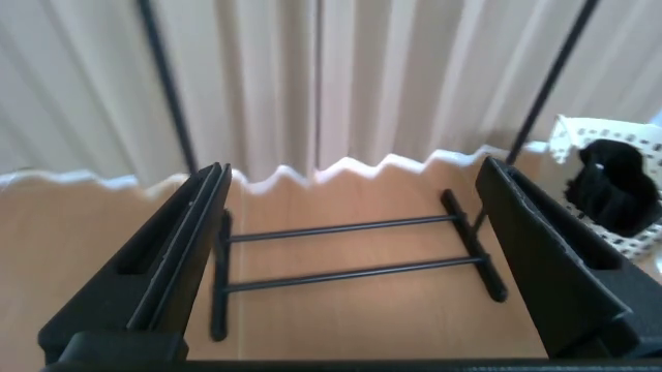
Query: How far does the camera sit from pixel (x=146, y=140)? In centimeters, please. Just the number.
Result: 107.7
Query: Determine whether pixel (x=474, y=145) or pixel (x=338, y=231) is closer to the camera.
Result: pixel (x=338, y=231)
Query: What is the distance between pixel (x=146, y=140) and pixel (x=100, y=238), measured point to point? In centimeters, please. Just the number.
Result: 33.5
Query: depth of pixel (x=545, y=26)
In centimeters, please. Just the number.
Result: 103.8
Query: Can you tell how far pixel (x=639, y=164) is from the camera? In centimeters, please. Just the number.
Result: 76.5
